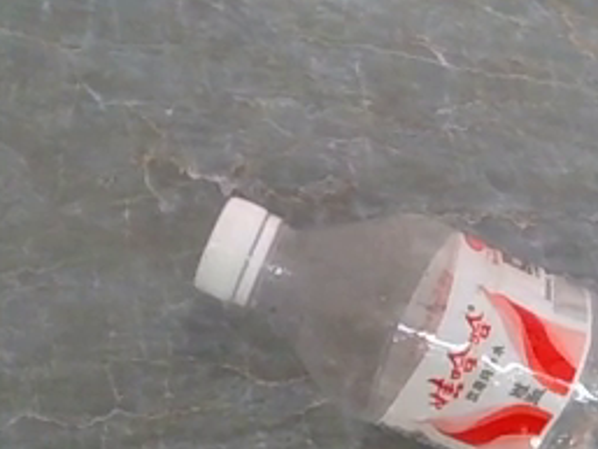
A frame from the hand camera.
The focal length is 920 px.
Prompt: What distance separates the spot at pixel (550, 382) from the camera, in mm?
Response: About 267 mm.

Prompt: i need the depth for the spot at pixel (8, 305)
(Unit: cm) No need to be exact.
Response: 30 cm or so.

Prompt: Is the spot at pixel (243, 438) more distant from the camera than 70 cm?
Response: no

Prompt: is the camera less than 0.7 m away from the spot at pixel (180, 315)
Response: yes

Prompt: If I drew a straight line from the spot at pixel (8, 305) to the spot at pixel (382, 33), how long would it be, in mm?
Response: I get 218 mm.

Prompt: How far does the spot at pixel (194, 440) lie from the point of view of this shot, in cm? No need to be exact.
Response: Maybe 29 cm.

